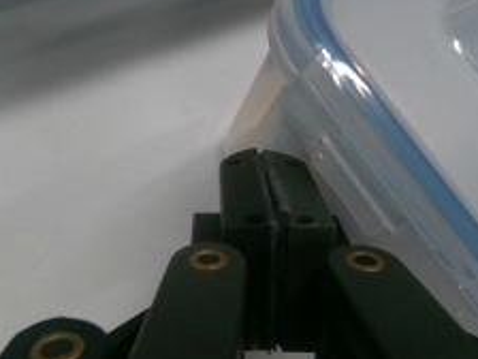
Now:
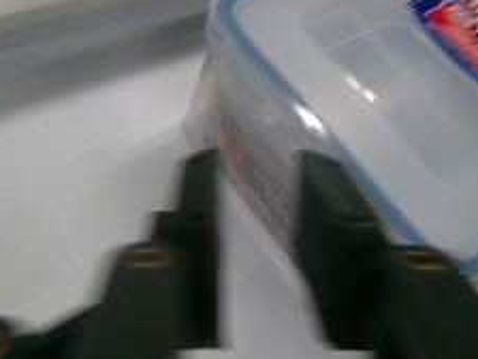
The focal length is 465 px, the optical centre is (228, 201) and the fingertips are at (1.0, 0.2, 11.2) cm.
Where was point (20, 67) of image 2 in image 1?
[2, 42]
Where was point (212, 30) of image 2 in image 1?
[280, 24]
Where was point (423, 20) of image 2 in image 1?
out of view
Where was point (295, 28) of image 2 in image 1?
[426, 20]
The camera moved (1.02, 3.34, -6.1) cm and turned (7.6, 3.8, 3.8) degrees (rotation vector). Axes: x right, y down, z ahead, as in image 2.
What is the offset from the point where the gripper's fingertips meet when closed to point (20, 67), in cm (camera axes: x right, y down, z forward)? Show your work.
Match in image 1: (2, 42)
Lens distortion: small
With the camera's turn undone = (2, 42) rotated by (-7.6, -3.8, -3.8) degrees = (-37, 120)
Shift in x = -37 - 20 = -57 px
Pixels from centre = -37 - 228 = -265 px
Depth = (focal length * move right - pixels from centre * move ahead) / shift = (465 * 1.02 - (-265) * (-6.1)) / (-57) = (474.3 - 1616.5) / (-57) = -1142.2 / (-57) = 20.0 cm
Right of the camera = (x - centre x) * depth / focal length = (20 - 228) * 20.0 / 465 = -8.9 cm
Down from the camera = (y - centre y) * depth / focal length = (67 - 201) * 20.0 / 465 = -5.8 cm
From the fingertips = (right, down, depth) - fingertips = (-8.9, -5.8, 20.0) - (1.0, 0.2, 11.2) = (-9.9, -6.0, 8.8) cm
Between the fingers? no
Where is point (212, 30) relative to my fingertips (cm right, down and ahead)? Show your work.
Match in image 1: (280, 24)
Lens distortion: small
With the camera's turn undone = (280, 24) rotated by (-7.6, -3.8, -3.8) degrees = (238, 90)
Shift in y = 90 - 30 = 60 px
Pixels from centre = 90 - 201 = -111 px
Depth = (focal length * move down - pixels from centre * move ahead) / shift = (465 * 3.34 - (-111) * (-6.1)) / 60 = (1553.1 - 677.1) / 60 = 876 / 60 = 14.6 cm
Right of the camera = (x - centre x) * depth / focal length = (212 - 228) * 14.6 / 465 = -0.5 cm
Down from the camera = (y - centre y) * depth / focal length = (30 - 201) * 14.6 / 465 = -5.4 cm
From the fingertips = (right, down, depth) - fingertips = (-0.5, -5.4, 14.6) - (1.0, 0.2, 11.2) = (-1.5, -5.6, 3.4) cm
Between the fingers? no
